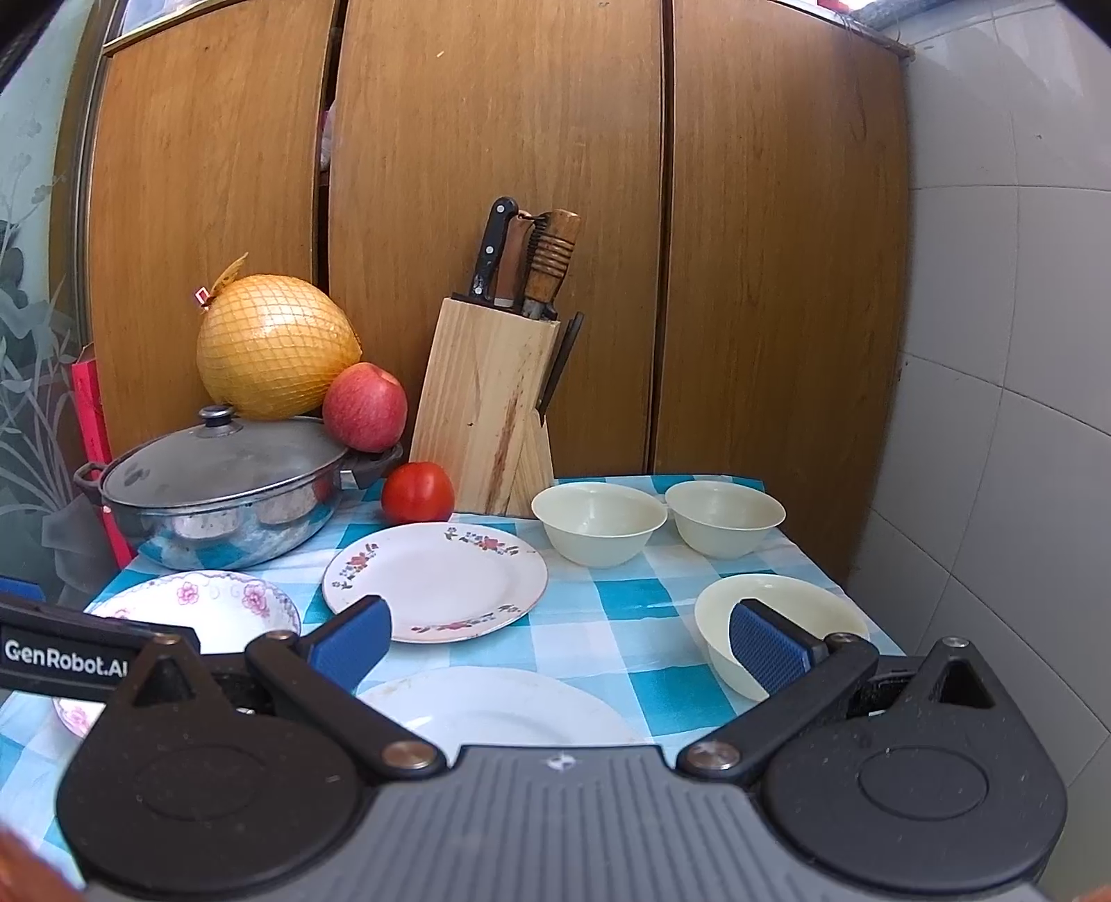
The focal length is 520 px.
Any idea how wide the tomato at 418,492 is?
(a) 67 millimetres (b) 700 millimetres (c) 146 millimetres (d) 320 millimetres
a

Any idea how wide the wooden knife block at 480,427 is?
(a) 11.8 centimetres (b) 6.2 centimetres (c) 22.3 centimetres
a

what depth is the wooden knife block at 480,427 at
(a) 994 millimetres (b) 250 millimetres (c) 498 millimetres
c

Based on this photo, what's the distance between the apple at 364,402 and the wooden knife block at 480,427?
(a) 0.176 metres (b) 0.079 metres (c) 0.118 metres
c

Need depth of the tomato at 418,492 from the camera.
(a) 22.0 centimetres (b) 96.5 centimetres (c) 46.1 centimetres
c

